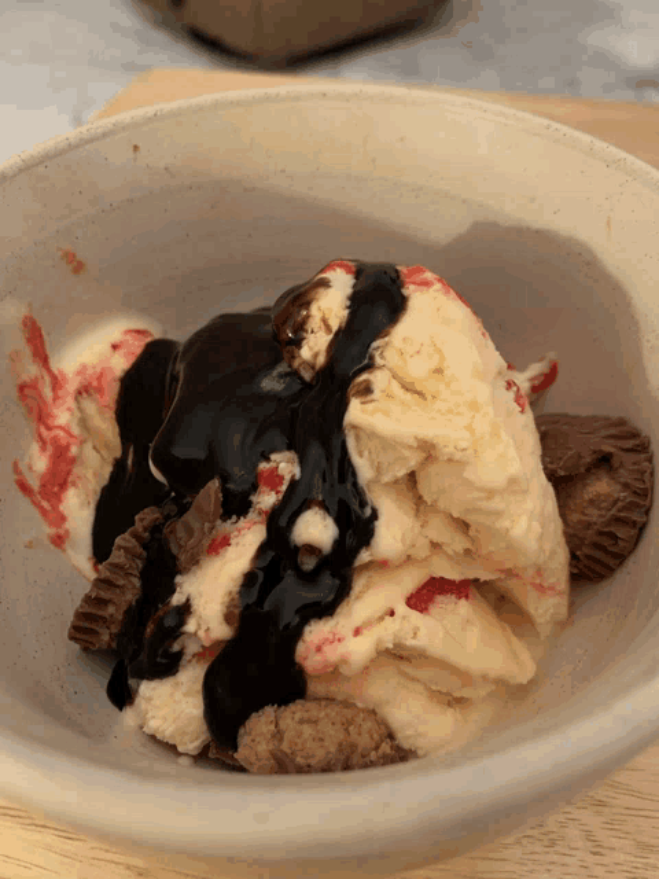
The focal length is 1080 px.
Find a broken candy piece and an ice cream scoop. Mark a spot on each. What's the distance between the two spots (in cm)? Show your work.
Broken candy piece: at (316, 739), depth ~ 16.9 cm
Ice cream scoop: at (327, 517), depth ~ 17.8 cm
Gap in the image plane ~ 3.4 cm
Depth gap = 17.8 - 16.9 = 0.9 cm
Straight-line distance = sqrt(gap in the image plane**2 + depth gap**2) = sqrt(3.4**2 + 0.9**2) = 3.5 cm
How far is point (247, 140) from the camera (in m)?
0.223
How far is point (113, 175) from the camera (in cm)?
21.7
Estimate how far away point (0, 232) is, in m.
0.202
